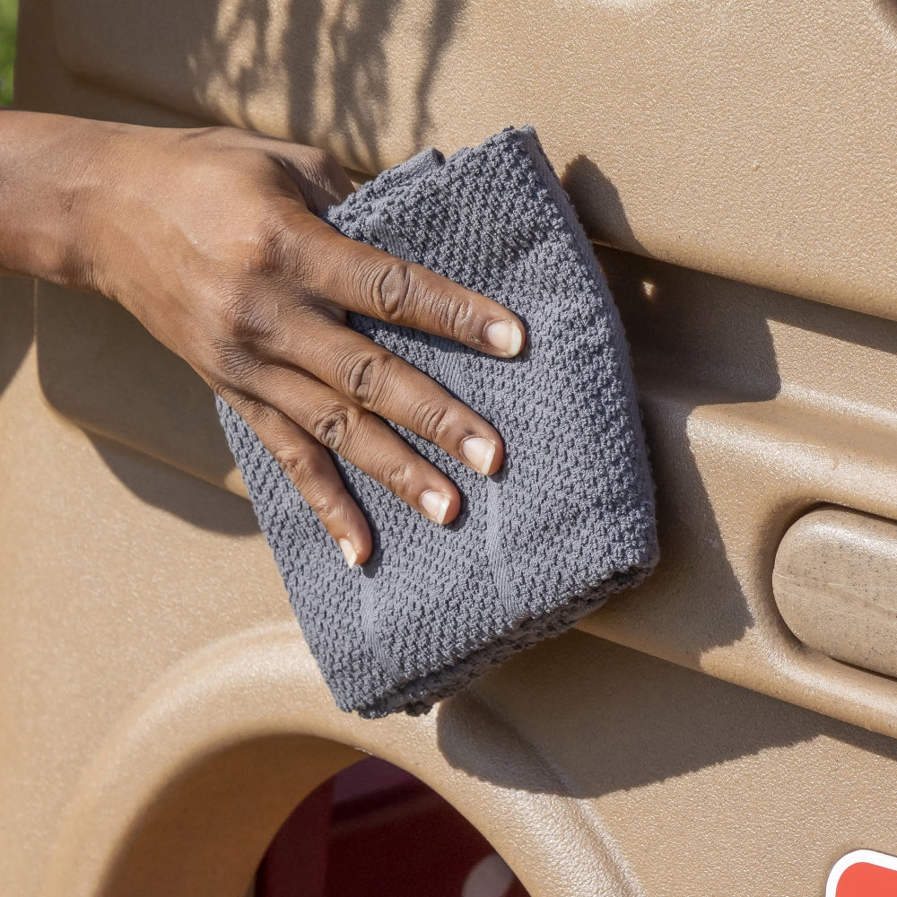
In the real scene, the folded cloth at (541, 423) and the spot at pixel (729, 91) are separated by 13.0 cm, point to point.
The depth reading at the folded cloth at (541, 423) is 59.7 cm.
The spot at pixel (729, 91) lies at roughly 57.7 cm from the camera.
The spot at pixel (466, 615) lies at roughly 61.4 cm from the camera.
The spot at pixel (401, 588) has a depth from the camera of 63.5 cm.
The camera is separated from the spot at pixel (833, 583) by 57.4 cm.
